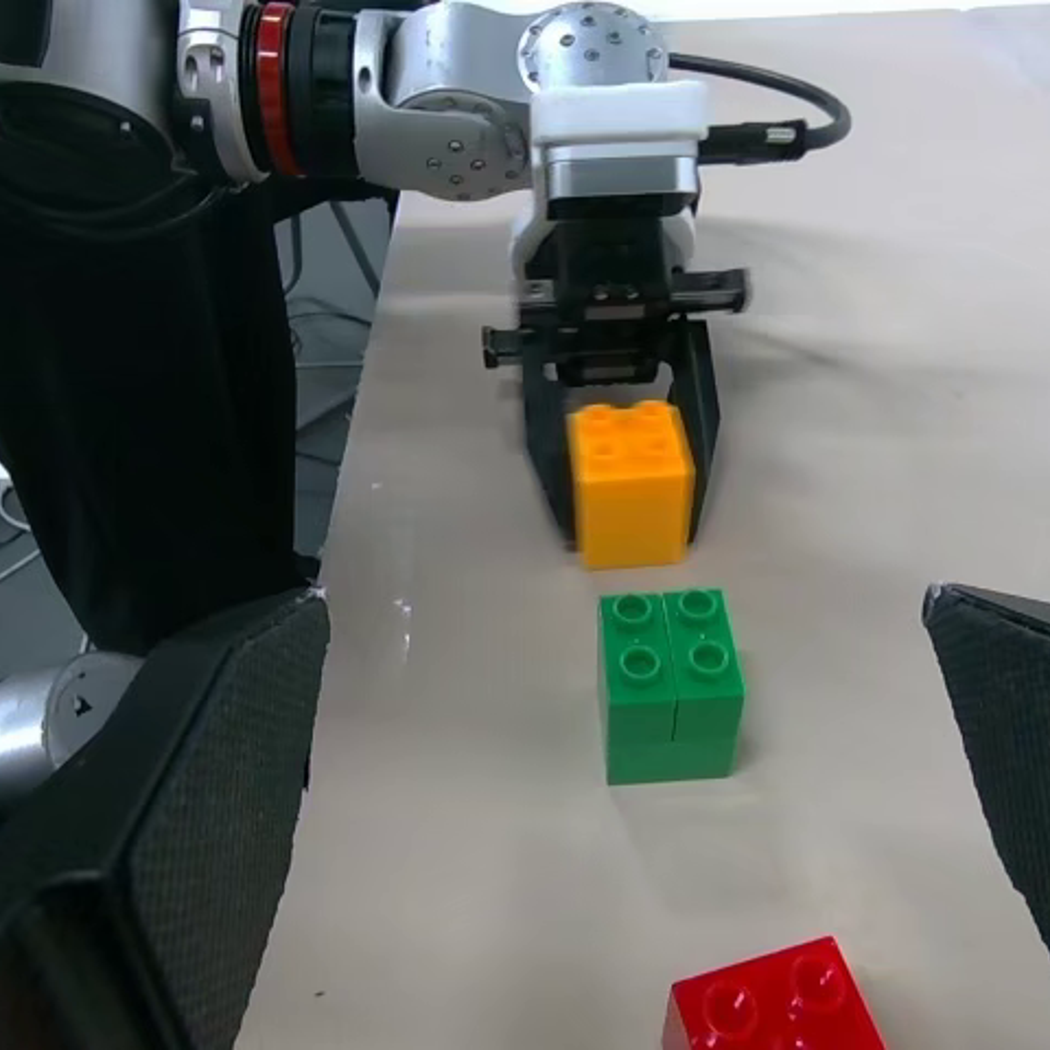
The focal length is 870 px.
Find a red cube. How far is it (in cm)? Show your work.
Pixel: (766, 1013)
Edge pixels: (670, 993), (860, 993)
Apparent size = 860 - 670 = 190 px
True size ≈ 3.1 cm
Distance from the camera = focal length × true size / apparent size = 870 × 3.1 / 190 = 14.2 cm
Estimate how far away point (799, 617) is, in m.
0.237
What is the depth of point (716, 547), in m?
0.256
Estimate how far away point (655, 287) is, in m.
0.260
